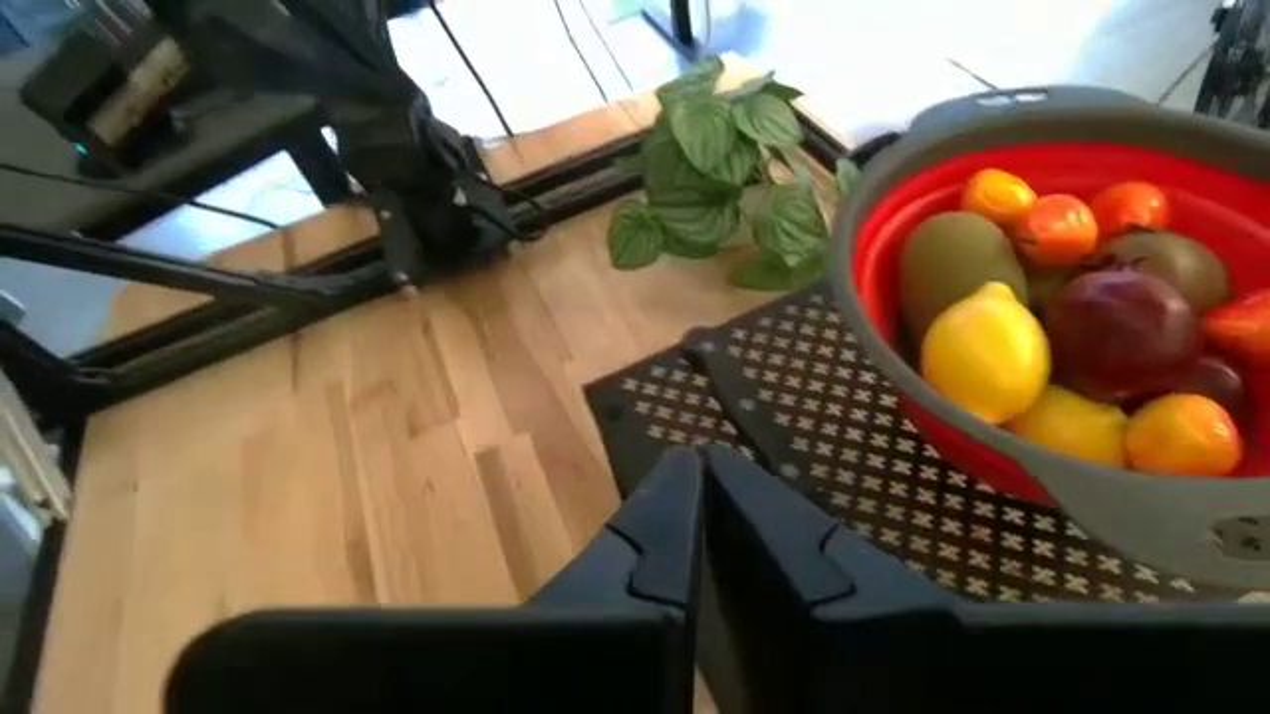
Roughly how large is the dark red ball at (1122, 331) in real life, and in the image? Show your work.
Actual span ≈ 4.3 cm
Opposite edges: (1092, 271), (1148, 383)
Span in pixels = √((1148 - 1092)² + (383 - 271)²) = 125 px
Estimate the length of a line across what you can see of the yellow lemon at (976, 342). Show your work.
Actual span ≈ 4.6 cm
Opposite edges: (944, 309), (1036, 402)
Span in pixels = √((1036 - 944)² + (402 - 309)²) = 131 px
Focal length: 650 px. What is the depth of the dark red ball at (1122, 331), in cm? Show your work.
Distance = focal length × actual span / span in pixels = 650 × 4.3 / 125 = 22.4 cm
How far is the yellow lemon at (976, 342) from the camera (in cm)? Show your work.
Distance = focal length × actual span / span in pixels = 650 × 4.6 / 131 = 22.8 cm
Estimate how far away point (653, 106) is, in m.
0.75
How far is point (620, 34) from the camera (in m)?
2.72
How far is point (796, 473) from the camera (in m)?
0.28
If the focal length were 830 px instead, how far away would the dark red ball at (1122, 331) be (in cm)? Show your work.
Distance = focal length × actual span / span in pixels = 830 × 4.3 / 125 = 28.6 cm
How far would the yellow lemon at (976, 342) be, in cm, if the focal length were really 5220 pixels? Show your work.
Distance = focal length × actual span / span in pixels = 5220 × 4.6 / 131 = 183.3 cm
